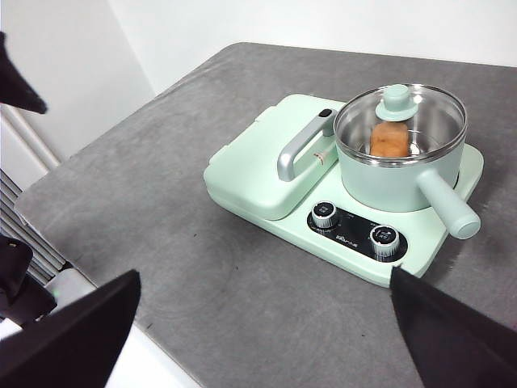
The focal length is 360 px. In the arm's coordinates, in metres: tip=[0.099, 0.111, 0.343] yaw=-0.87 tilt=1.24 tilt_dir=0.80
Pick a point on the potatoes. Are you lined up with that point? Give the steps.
Potatoes: at (388, 140)
Where the gripper would land if it went straight down: below the picture
Gap right in the picture ≈ 0.106 m
Gap up in the picture ≈ 0.307 m
Picture right, in the arm's axes = (cos(yaw), sin(yaw)) = (cos(-0.87), sin(-0.87)) = (0.645, -0.764)
Picture up, in the arm's axes = (-sin(yaw), cos(yaw)) = (0.764, 0.645)
Move = gap right × picture right + gap up × picture up = 0.106 × (0.645, -0.764) + 0.307 × (0.764, 0.645) = (0.303, 0.117) m
Target = tip + move = (0.099, 0.111) + (0.303, 0.117) = (0.402, 0.228) m
Length of the move = √(0.303² + 0.117²) = 0.325 m
Lined up (within 0.02 m)? 0.325 ≥ 0.02, so no
